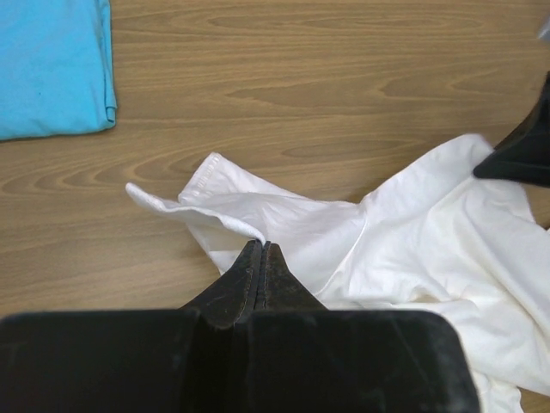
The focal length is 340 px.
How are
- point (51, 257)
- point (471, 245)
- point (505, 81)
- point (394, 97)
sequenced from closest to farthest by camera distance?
point (51, 257) < point (471, 245) < point (394, 97) < point (505, 81)

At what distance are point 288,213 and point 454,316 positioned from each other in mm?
198

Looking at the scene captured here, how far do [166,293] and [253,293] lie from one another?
247mm

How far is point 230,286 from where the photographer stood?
0.093 metres

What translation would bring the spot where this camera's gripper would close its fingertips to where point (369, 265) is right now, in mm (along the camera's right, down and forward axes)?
(96, 37, 183)

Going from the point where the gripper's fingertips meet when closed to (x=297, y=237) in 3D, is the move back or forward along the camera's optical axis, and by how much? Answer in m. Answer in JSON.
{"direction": "forward", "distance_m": 0.151}

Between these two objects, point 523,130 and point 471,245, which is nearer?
point 523,130

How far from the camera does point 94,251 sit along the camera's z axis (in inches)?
11.94

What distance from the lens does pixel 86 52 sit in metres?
0.320

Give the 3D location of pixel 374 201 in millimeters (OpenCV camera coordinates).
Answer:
(100, -10, 348)

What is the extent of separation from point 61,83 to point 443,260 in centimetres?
41.8

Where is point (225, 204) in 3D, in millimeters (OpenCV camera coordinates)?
(-45, -6, 293)

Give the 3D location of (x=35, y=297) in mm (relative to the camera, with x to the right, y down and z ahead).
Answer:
(-207, 74, 285)

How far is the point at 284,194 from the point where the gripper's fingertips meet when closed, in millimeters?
195

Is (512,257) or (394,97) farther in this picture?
(394,97)

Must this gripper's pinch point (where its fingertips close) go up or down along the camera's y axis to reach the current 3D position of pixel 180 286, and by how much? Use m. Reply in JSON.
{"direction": "down", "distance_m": 0.053}

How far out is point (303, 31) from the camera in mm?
407

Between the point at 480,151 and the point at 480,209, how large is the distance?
0.064 metres

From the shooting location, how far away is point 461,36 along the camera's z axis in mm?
465

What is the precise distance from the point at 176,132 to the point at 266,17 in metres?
0.185

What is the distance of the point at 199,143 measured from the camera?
0.348 meters

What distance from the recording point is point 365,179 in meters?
0.381

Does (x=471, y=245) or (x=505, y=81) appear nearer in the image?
(x=471, y=245)

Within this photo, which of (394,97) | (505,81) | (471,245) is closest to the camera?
(471,245)

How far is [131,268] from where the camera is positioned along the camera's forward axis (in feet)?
1.008

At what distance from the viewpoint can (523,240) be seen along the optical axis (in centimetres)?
36.9

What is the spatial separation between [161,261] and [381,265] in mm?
213
